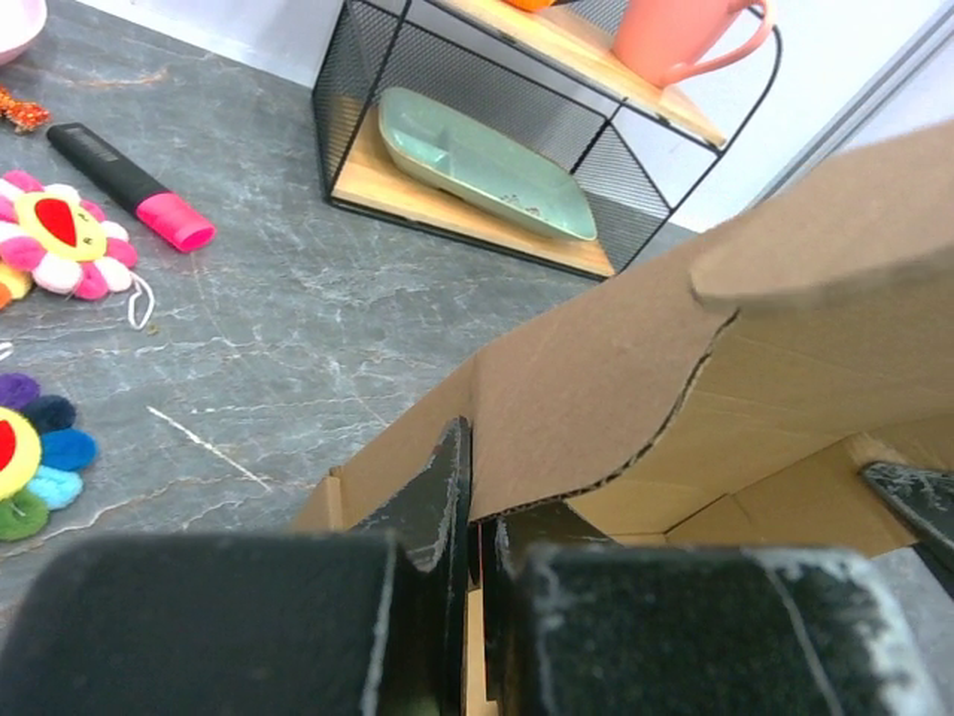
| real length of the pink marker | 10.7 cm |
| the cardboard at x=614, y=409-the teal plate closer to camera | The cardboard |
| Euclidean the pink marker at x=130, y=187–the cardboard at x=614, y=409 | 34.2 cm |
